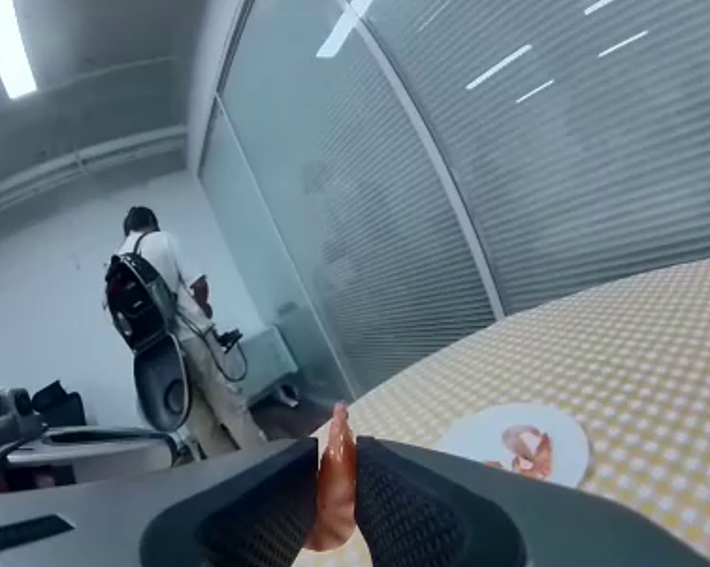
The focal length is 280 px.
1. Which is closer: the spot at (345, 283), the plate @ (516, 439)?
the plate @ (516, 439)
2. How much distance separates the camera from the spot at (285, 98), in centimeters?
112 cm
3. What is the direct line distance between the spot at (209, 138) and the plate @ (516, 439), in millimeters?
2340 mm
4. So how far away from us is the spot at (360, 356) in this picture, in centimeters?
147 cm
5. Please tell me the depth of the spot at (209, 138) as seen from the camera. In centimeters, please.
182 cm
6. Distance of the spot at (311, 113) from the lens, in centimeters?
105 cm
